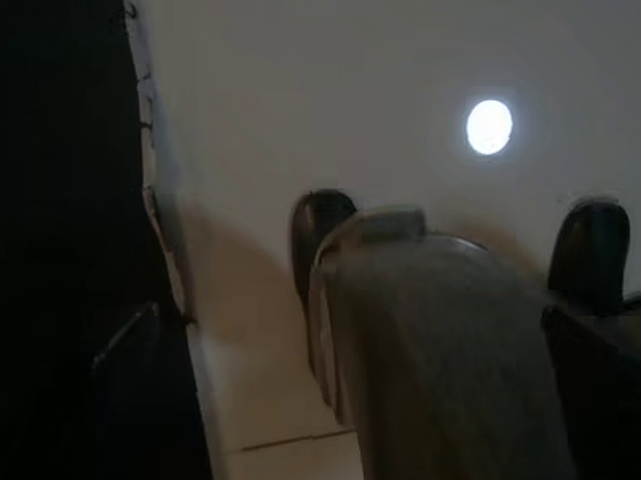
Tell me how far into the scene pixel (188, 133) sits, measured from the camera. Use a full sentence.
From the lens, pixel (188, 133) is about 0.551 metres away.
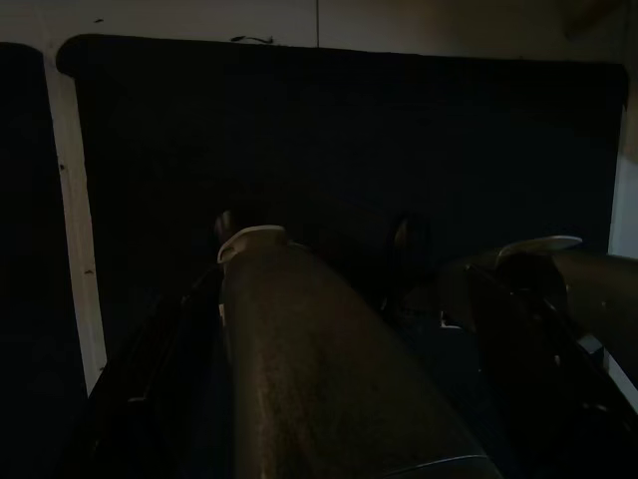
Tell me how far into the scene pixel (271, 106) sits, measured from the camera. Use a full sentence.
From the lens, pixel (271, 106) is about 0.555 metres away.
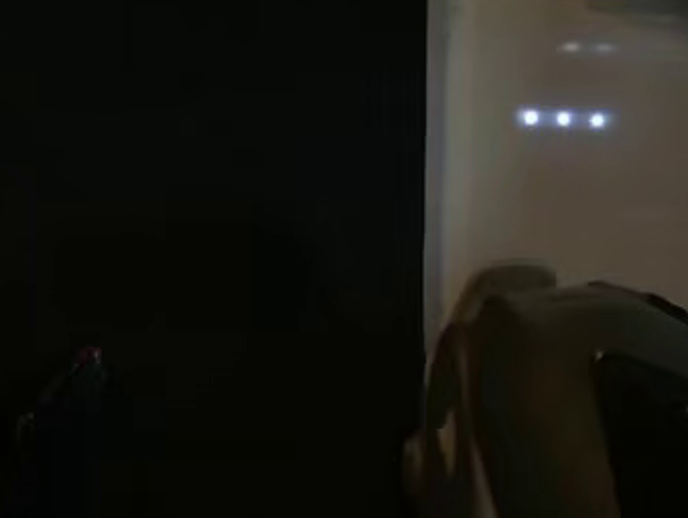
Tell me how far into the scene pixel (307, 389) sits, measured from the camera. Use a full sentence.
From the lens, pixel (307, 389) is about 0.517 metres away.
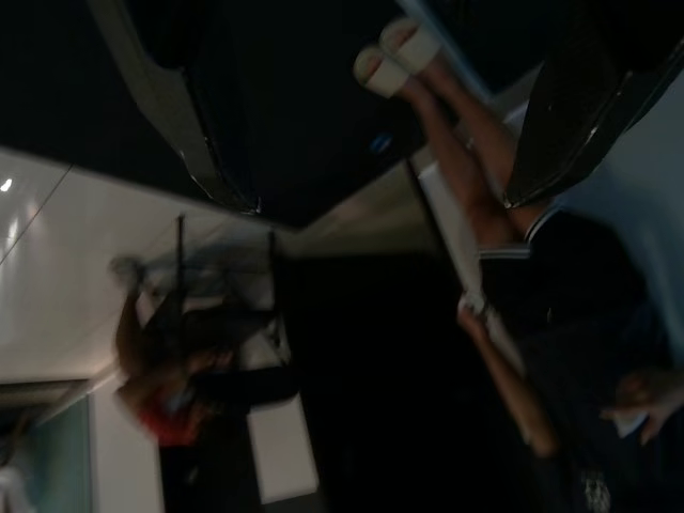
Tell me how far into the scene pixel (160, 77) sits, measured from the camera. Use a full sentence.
From the lens, pixel (160, 77) is about 0.067 metres away.
